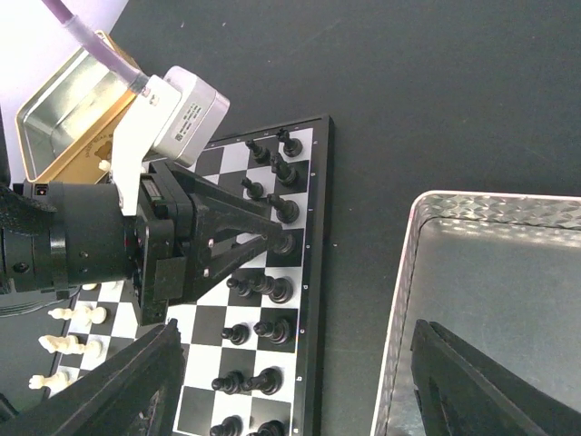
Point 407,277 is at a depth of 0.231 m.
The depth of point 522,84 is 0.267 m.
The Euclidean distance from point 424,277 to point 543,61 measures 0.189 m.
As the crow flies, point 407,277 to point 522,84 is 0.176 m.
